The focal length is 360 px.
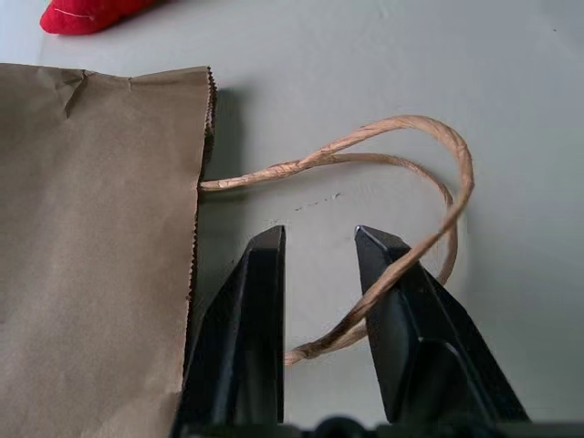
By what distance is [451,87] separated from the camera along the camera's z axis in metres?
0.153

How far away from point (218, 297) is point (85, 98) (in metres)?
0.134

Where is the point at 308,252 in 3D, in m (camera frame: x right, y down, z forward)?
(0.006, 0.011, 0.129)

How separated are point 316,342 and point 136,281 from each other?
63 mm

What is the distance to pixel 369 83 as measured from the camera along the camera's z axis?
0.161 meters

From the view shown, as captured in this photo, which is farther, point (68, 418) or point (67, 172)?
point (67, 172)

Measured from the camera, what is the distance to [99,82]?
0.520ft

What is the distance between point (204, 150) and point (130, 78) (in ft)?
0.179

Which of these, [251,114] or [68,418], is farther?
[251,114]

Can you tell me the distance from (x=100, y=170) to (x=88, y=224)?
0.078 ft

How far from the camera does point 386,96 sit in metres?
0.155

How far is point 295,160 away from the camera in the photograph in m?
0.144

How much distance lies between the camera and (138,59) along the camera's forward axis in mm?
186

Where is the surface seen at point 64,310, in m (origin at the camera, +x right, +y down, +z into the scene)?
(-0.075, 0.029, 0.117)

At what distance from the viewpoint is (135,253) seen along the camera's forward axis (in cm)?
12.2

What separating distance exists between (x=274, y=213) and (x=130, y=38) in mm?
140

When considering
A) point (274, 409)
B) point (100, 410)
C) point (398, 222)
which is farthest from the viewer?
point (398, 222)

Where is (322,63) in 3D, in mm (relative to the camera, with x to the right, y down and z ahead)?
(14, -76, 171)

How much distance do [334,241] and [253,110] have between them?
72 mm

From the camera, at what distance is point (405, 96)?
0.504 ft

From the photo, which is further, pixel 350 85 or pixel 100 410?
pixel 350 85

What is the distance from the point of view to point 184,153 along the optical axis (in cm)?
14.1

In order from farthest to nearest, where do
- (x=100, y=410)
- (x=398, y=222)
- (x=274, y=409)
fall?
(x=398, y=222), (x=100, y=410), (x=274, y=409)
